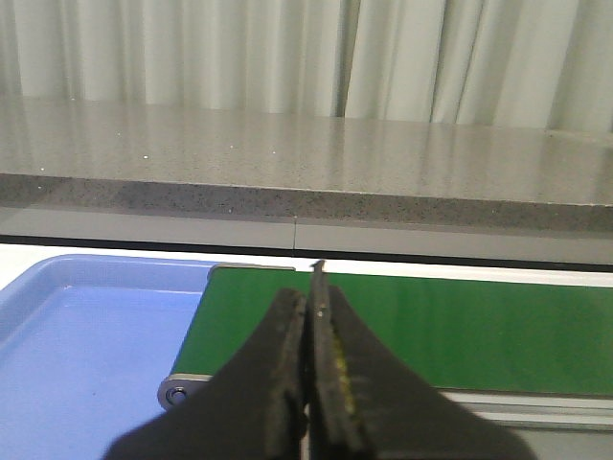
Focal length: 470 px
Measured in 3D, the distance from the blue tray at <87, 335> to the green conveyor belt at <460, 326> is 32.7cm.
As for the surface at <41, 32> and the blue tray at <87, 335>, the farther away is the surface at <41, 32>.
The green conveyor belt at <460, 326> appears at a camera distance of 36.9cm.
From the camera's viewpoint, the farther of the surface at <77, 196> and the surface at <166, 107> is the surface at <166, 107>.
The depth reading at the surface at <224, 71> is 114.4cm.
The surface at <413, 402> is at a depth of 6.8cm.
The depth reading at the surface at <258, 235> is 61.7cm.
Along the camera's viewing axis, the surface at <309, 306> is 10.9cm out.
